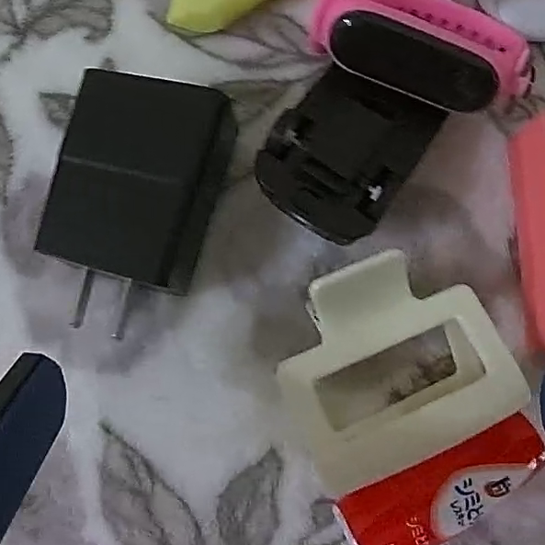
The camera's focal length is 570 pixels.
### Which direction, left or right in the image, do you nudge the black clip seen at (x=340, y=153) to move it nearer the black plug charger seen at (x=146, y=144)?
left

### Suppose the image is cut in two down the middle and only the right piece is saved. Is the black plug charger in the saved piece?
no

